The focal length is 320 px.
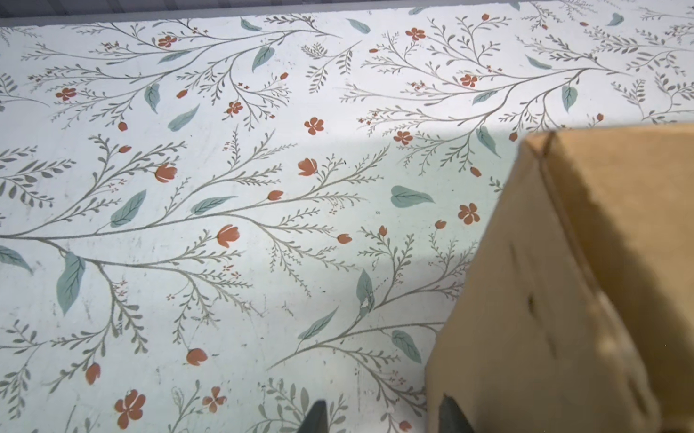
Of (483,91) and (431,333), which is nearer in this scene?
(431,333)

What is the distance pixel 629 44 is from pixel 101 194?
488mm

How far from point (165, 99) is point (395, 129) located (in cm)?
19.7

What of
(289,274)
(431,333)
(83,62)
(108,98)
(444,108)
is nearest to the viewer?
(431,333)

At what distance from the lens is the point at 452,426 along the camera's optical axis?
75 millimetres

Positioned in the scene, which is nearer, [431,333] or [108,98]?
[431,333]

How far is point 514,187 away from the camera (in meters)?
0.065

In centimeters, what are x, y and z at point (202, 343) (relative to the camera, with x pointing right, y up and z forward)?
(-8.5, -7.2, 19.8)

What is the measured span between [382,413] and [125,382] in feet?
0.483

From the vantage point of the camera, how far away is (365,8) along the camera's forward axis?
347mm

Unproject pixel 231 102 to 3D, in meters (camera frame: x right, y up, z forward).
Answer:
(-0.096, 0.090, 0.290)

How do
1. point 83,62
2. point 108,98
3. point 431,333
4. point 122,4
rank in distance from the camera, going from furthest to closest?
1. point 122,4
2. point 83,62
3. point 108,98
4. point 431,333

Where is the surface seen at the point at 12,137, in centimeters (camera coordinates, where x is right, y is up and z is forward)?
(-25.8, 5.6, 28.4)

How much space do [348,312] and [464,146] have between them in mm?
155

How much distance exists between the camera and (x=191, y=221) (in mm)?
238

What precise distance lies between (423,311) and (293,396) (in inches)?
3.54

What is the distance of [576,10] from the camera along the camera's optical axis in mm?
328

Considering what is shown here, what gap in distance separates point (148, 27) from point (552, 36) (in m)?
0.400

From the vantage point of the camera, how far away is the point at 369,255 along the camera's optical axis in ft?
0.708

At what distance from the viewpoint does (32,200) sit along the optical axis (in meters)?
0.255

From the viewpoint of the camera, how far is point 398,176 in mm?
244

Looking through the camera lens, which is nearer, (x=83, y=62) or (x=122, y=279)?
(x=122, y=279)

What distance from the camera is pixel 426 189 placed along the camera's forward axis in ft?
0.778
